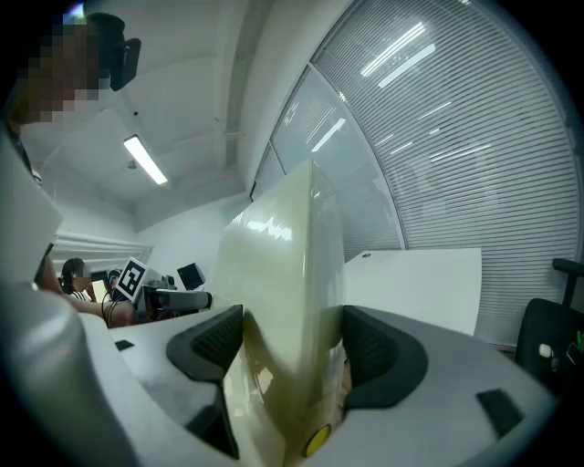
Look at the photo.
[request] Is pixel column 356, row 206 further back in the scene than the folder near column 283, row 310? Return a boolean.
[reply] true
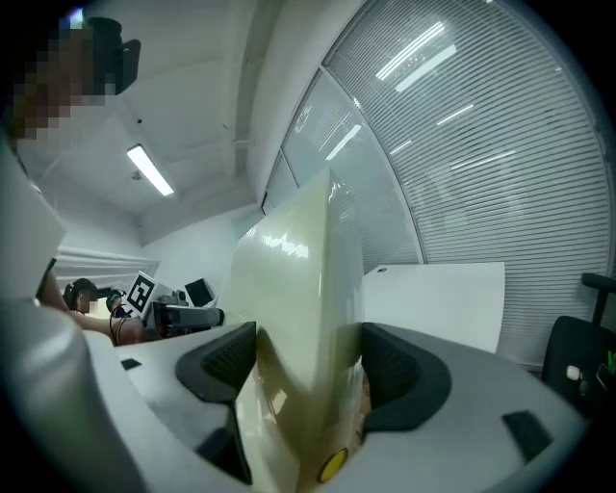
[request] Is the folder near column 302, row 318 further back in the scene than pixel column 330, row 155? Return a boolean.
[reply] false
